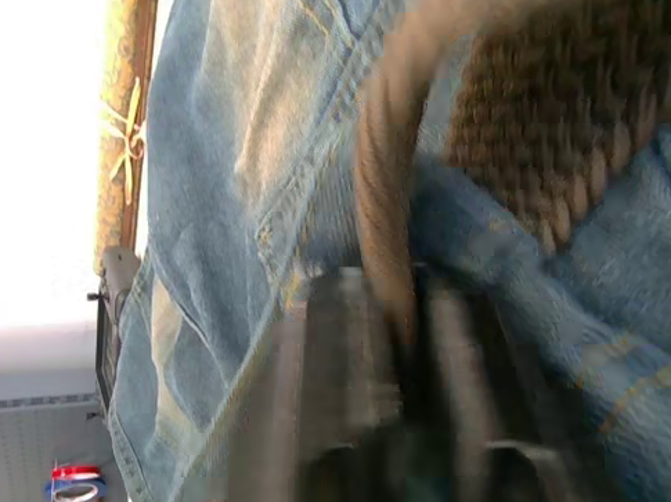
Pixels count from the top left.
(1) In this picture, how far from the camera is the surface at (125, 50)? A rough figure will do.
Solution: The surface at (125, 50) sits about 0.50 meters away.
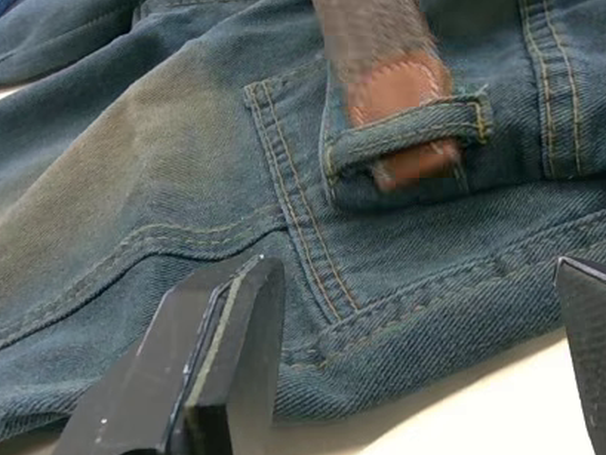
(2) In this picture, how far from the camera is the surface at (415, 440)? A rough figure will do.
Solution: The surface at (415, 440) sits about 0.14 meters away.
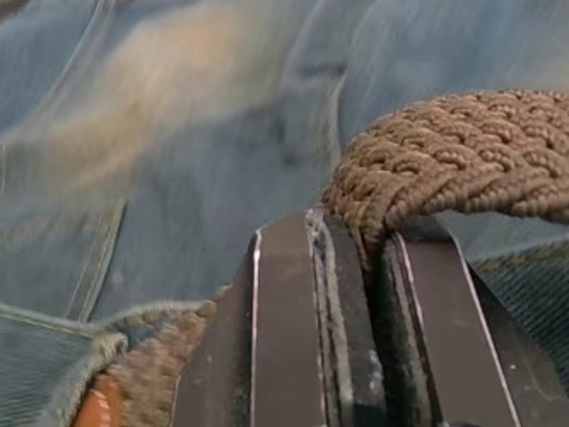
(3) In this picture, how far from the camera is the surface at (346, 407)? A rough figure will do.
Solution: The surface at (346, 407) sits about 0.06 meters away.
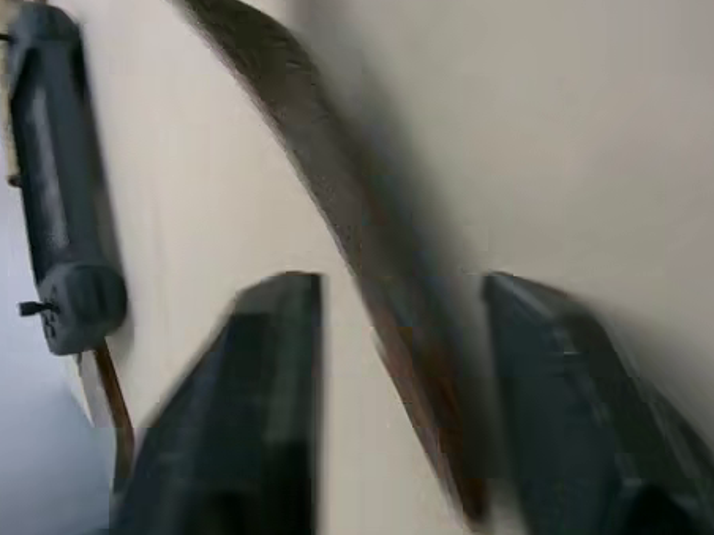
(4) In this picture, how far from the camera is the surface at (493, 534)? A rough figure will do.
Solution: The surface at (493, 534) sits about 0.10 meters away.
